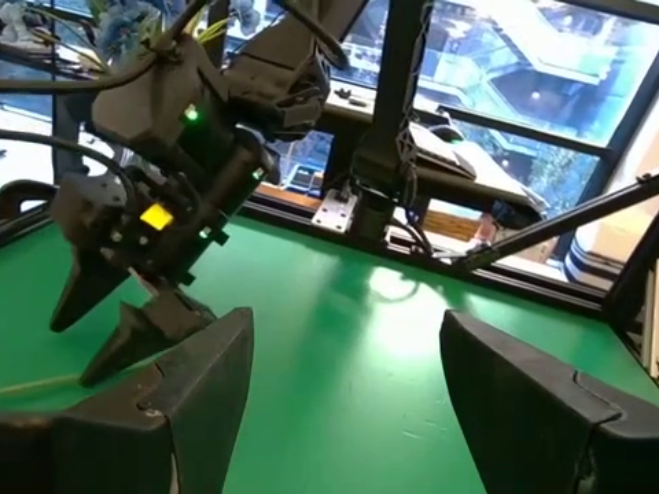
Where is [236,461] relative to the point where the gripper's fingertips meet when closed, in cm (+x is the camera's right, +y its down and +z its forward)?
(-6.3, 12.1, 17.6)

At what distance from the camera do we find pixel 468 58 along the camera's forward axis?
311.4 cm

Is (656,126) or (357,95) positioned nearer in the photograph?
(357,95)

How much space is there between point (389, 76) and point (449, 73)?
2.921 meters

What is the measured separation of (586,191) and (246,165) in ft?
11.342

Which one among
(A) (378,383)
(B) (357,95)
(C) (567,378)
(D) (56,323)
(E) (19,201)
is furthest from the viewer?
(B) (357,95)

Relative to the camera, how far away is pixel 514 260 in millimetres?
739

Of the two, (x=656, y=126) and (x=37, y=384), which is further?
(x=656, y=126)

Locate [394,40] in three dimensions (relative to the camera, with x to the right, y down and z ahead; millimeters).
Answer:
(73, -234, 511)

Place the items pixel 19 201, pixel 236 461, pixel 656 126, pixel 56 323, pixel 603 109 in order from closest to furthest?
pixel 236 461 → pixel 56 323 → pixel 19 201 → pixel 656 126 → pixel 603 109

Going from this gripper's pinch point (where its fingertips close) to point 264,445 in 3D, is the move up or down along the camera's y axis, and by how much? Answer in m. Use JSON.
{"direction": "down", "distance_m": 0.118}

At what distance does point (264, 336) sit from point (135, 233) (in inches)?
6.77

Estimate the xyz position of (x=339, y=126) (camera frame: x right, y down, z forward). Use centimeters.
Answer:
(1.9, -25.3, 94.5)

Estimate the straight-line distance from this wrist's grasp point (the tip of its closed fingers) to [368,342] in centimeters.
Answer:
35.0

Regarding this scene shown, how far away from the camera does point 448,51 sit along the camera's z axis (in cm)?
311.6

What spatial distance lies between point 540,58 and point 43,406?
3.451m

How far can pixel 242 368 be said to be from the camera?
0.097m

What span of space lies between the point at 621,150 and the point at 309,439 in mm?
3438

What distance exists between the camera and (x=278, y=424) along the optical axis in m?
0.324

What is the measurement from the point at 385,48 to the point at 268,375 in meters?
0.389

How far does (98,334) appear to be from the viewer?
13.93 inches

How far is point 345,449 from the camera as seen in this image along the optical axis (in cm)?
32.1

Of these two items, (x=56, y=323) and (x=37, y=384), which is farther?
(x=56, y=323)

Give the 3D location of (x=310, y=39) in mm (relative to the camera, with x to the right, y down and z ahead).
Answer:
(-14, -155, 331)

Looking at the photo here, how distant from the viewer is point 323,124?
951mm

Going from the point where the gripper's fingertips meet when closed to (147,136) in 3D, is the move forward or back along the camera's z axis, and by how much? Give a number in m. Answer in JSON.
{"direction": "forward", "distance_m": 0.136}

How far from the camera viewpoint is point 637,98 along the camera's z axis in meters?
2.969
